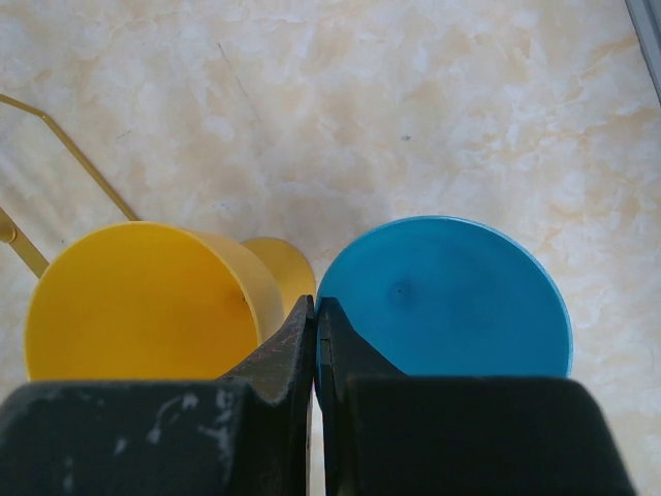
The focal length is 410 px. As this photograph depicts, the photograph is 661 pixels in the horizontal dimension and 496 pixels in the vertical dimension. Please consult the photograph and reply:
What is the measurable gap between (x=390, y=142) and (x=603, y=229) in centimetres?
16.0

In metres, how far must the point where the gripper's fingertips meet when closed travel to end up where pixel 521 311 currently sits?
0.075

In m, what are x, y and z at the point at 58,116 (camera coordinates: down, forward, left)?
(-0.102, 0.302, 0.206)

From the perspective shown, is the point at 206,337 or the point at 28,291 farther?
the point at 28,291

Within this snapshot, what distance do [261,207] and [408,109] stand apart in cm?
12.6

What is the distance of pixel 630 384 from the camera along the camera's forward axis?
0.919ft

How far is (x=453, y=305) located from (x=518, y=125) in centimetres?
17.9

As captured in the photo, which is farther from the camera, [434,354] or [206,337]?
[206,337]

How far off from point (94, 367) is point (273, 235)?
0.160m

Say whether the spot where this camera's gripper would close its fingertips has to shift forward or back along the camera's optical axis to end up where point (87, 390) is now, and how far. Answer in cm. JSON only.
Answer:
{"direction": "back", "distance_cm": 11.6}

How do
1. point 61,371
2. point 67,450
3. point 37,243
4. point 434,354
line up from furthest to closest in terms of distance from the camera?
point 37,243 > point 434,354 > point 61,371 > point 67,450

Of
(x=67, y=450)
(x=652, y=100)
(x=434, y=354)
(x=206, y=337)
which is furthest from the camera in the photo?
(x=652, y=100)

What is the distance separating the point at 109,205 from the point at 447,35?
10.82 inches

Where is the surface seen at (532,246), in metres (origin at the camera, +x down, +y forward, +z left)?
(-0.003, 0.282, -0.142)

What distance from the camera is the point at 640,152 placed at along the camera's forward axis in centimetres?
27.6

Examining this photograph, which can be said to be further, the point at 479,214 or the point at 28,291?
the point at 28,291

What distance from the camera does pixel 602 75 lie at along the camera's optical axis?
27.6cm

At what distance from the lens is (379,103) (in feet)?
0.940

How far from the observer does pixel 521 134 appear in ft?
0.920

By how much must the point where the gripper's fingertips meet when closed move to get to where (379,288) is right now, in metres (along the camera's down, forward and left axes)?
(-0.005, 0.021, -0.024)

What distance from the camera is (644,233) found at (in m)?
0.277

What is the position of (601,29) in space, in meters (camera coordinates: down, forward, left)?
(-0.153, 0.276, -0.187)

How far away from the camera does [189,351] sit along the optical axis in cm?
19.0

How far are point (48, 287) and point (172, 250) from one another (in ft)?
0.159

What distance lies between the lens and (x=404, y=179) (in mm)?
287

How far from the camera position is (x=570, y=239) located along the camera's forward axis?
0.280 m

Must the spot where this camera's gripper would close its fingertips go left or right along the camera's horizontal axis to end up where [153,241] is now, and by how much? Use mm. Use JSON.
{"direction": "left", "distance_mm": 66}
